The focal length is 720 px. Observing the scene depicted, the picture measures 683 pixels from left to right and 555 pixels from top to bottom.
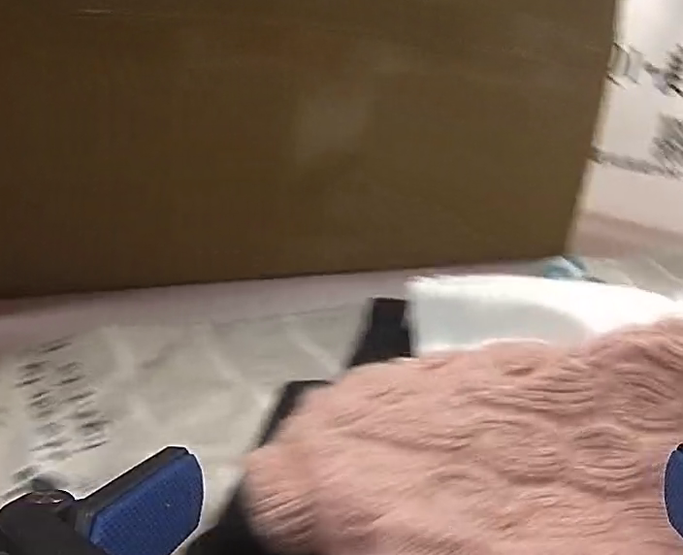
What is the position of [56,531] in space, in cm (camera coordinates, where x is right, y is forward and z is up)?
(-3.9, 8.8, -3.3)

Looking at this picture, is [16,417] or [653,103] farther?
[653,103]

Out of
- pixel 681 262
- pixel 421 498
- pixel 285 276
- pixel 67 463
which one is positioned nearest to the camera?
pixel 421 498

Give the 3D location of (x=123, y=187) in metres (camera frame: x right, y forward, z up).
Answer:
(-0.106, 0.339, 0.043)

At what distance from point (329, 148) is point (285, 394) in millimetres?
181

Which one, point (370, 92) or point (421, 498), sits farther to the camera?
point (370, 92)

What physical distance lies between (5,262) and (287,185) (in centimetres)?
15.1

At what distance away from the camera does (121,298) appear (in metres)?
0.345

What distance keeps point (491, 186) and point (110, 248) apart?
0.229m

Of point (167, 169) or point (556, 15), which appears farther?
point (556, 15)

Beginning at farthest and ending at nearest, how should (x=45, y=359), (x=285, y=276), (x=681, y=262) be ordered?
(x=681, y=262), (x=285, y=276), (x=45, y=359)

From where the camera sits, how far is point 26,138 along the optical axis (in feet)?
1.010

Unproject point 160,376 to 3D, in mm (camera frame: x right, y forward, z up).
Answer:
(-71, 277, -38)

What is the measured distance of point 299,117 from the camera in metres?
0.368

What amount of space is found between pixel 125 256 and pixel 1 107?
0.322ft

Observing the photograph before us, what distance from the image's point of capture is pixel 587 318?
283mm

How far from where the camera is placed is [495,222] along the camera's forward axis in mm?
452

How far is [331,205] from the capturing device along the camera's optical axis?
1.296 feet

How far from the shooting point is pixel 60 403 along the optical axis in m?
0.246

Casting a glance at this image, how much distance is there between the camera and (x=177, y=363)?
0.948 feet

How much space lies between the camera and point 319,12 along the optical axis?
1.144ft

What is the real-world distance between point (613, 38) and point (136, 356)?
0.354 m

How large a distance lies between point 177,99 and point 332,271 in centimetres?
13.4
